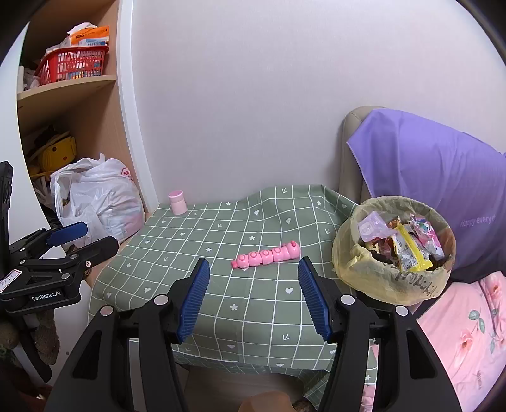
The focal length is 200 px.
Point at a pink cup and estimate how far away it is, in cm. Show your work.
Pixel: (177, 202)
Opposite edges: (173, 190), (181, 214)
Span in pixels = √((181 - 173)² + (214 - 190)²) = 25 px
Real span ≈ 8.2 cm
Distance from the camera = focal length × real span / span in pixels = 200 × 8.2 / 25 = 65.6 cm
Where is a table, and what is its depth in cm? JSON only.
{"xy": [253, 304], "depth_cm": 32.7}
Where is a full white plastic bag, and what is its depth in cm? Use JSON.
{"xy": [101, 203], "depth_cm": 40.1}
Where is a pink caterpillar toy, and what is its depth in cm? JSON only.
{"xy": [267, 255], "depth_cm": 40.4}
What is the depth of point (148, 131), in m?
0.547
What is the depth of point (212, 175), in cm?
60.4
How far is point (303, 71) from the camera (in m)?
0.402
